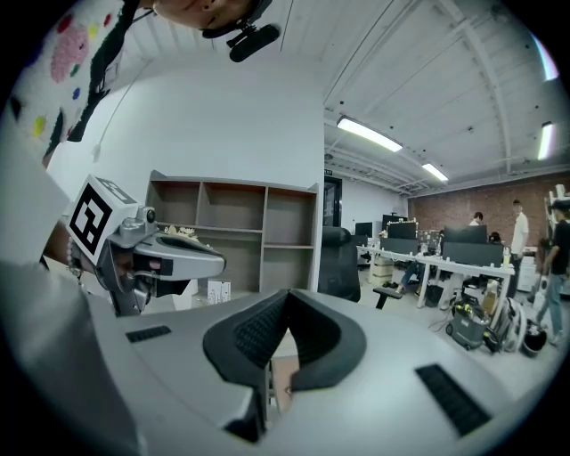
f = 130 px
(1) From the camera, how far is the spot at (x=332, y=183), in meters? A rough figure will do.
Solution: 3.93
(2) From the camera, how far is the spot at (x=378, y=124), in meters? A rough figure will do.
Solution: 1.66
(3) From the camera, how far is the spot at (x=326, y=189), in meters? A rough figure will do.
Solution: 4.14
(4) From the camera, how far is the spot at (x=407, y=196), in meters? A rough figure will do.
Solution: 3.94
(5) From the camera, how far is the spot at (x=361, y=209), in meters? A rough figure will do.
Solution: 3.81
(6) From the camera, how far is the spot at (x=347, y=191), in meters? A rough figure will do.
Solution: 3.76
